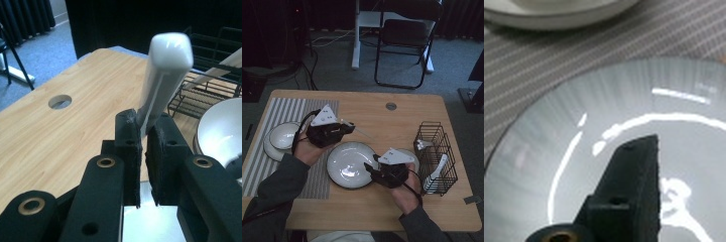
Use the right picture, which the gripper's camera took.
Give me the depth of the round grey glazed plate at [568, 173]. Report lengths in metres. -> 0.236 m.
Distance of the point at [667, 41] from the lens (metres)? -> The point at [667, 41] sits about 0.340 m away.
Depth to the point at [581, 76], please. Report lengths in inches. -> Approximately 10.0 in.
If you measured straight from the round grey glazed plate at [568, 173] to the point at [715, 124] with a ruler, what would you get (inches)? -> About 3.6 in.
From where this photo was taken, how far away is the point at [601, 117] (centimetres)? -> Its depth is about 25.6 cm.
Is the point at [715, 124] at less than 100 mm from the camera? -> no
